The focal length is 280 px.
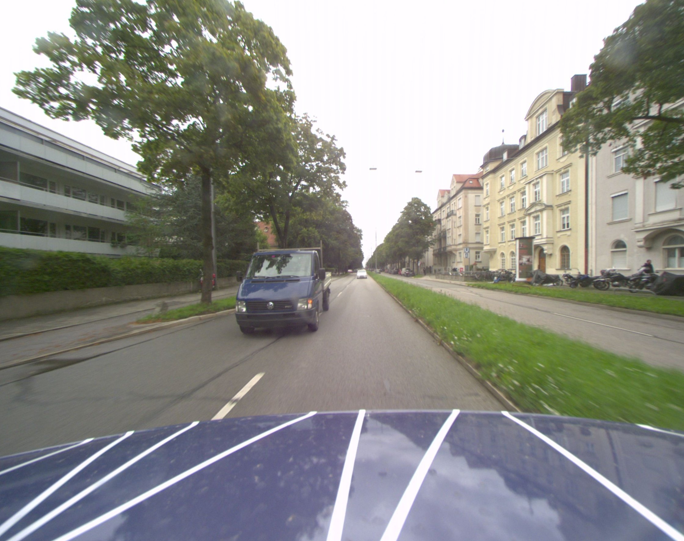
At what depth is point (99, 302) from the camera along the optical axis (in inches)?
465

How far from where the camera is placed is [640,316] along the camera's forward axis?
28.7ft

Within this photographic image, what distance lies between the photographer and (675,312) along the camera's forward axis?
323 inches

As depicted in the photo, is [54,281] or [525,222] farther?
[525,222]

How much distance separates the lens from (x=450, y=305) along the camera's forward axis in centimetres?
839

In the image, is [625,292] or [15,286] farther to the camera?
[625,292]

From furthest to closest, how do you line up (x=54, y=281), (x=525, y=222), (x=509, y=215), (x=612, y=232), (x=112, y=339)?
(x=509, y=215), (x=525, y=222), (x=612, y=232), (x=54, y=281), (x=112, y=339)

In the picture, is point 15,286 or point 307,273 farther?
point 15,286

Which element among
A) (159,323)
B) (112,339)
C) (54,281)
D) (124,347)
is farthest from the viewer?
(54,281)

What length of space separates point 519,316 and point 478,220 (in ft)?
160

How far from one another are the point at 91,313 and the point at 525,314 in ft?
51.3

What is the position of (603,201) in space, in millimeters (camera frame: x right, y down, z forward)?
(21297, -5616, 20897)

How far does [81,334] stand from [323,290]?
6478 millimetres

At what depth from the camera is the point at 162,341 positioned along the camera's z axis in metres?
7.40

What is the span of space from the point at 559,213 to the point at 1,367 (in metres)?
35.4

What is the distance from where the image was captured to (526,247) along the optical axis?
2233 centimetres

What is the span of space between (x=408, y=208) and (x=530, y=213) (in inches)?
1575

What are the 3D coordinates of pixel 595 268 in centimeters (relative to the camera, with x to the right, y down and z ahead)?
(2135, -20, 2169)

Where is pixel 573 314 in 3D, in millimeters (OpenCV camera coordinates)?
(8317, 1590, 9318)

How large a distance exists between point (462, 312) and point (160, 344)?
761cm

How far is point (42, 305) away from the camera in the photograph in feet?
32.5

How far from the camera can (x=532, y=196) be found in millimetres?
29492

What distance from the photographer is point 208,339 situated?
736cm
